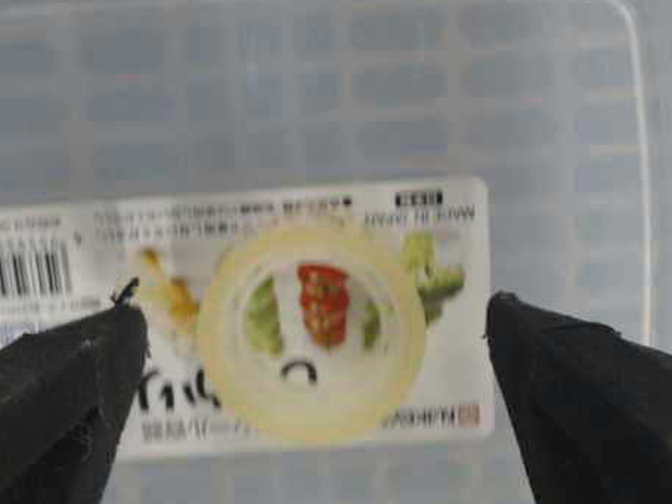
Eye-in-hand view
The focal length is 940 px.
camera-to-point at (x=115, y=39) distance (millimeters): 175
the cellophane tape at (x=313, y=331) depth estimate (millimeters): 184
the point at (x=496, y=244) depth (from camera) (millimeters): 183
